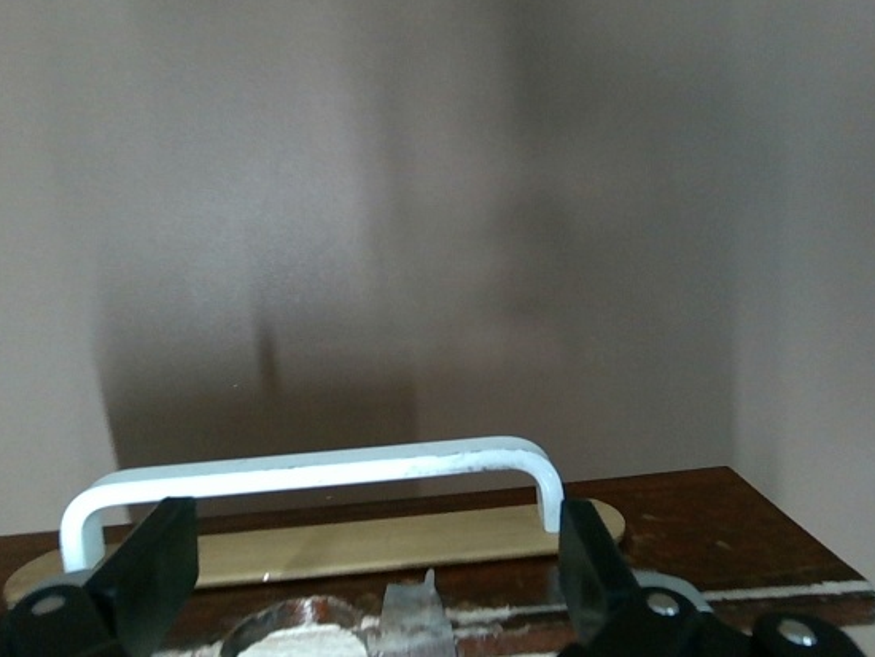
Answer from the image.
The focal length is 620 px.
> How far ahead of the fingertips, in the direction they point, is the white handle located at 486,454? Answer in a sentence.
The along-axis distance from the fingertips to the white handle located at 486,454 works out to 0.040 metres.
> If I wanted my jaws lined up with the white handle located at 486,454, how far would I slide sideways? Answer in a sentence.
Centering the tool tip on the white handle located at 486,454 calls for a sideways translation of 0.033 metres to the right.
